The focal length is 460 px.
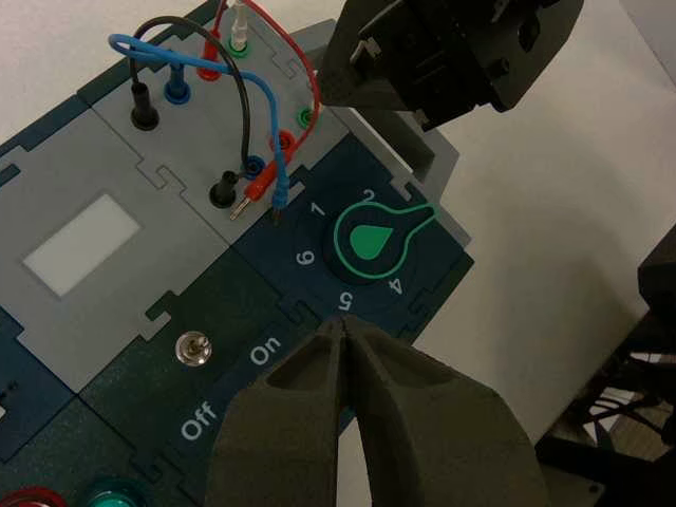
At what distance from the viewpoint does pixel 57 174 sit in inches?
8.34

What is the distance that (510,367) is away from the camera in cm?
37.1

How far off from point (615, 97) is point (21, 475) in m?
0.567

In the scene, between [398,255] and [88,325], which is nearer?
[88,325]

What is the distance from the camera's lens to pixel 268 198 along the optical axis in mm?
245

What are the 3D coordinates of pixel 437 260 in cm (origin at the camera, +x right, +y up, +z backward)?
(5.8, -0.4, -27.3)

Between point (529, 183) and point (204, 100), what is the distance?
299mm

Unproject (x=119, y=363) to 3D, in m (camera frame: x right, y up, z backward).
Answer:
(-0.101, -0.051, -0.207)

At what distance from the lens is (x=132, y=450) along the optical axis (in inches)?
7.95

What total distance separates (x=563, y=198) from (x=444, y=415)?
0.400 meters

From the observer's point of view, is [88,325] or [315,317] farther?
[315,317]

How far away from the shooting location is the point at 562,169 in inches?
17.01

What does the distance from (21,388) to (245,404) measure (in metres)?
0.167

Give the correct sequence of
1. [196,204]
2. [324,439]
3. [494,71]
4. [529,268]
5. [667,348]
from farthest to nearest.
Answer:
1. [529,268]
2. [667,348]
3. [196,204]
4. [494,71]
5. [324,439]

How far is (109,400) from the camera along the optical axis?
20.2cm

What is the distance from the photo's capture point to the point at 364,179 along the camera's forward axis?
0.266 metres

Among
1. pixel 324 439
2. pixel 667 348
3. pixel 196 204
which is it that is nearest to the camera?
pixel 324 439

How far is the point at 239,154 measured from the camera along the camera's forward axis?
24.3 cm

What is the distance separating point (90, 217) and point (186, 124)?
0.068 meters

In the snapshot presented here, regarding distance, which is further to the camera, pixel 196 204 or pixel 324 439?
pixel 196 204

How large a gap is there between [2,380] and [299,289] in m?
0.140

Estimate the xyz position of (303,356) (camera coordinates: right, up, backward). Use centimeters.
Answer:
(-0.8, -2.4, -10.5)

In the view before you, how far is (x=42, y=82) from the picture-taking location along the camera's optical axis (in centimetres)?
29.6
